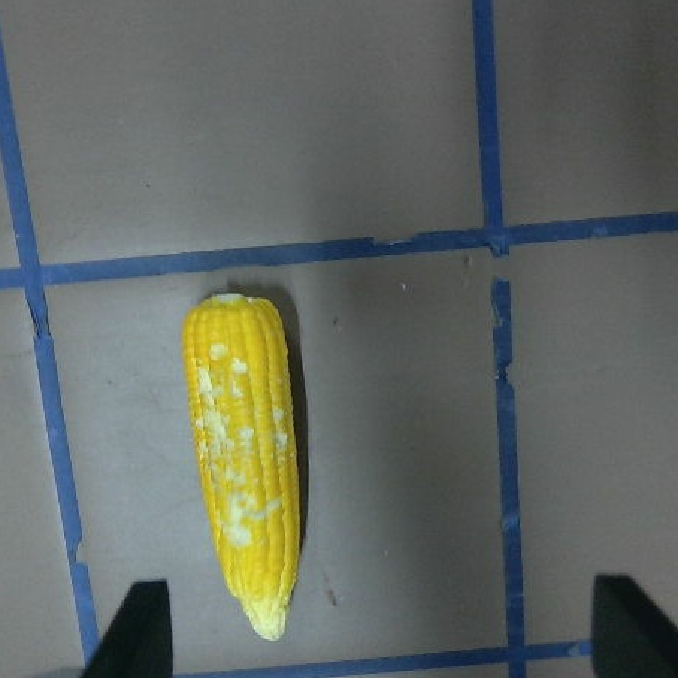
Give the along-axis distance from the fingertip plane to the corn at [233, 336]. Measure in m.
0.153
by how far is the corn above or below the gripper axis in the wrist cam image
Measure in m. Positive means up.
0.046
do i go right to grab the corn?
No.
